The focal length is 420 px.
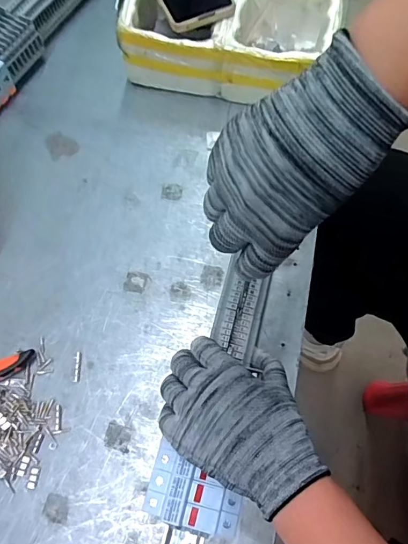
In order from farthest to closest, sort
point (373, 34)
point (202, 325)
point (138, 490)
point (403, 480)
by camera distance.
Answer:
point (403, 480), point (202, 325), point (138, 490), point (373, 34)

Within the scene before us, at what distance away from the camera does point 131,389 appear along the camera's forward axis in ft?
1.341

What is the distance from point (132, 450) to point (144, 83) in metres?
0.452

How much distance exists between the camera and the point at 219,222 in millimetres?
271

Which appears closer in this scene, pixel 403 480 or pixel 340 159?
pixel 340 159

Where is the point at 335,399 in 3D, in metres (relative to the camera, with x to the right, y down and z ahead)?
(0.261, 0.258, 0.816)

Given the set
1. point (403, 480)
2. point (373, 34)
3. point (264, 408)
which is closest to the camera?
point (373, 34)

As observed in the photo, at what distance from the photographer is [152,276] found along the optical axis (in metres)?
0.462

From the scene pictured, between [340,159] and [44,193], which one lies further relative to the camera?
[44,193]

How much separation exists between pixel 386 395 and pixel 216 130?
53.7 centimetres

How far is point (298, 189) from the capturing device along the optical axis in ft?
0.775

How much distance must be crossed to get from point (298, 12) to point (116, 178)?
302 millimetres

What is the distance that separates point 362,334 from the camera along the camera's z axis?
2.835 ft

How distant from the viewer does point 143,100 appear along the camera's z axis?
570 mm

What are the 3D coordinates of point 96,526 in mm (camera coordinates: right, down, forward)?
(-96, 230, 355)

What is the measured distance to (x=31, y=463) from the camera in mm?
376

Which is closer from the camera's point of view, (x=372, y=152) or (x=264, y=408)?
(x=372, y=152)

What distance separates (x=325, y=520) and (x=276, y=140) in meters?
0.249

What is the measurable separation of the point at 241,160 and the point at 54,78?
44.7 cm

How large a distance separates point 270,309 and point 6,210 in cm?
32.2

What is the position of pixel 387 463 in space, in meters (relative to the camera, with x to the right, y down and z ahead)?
(0.347, 0.365, 0.763)

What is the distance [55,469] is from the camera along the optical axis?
377mm

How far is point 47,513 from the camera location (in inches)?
14.13
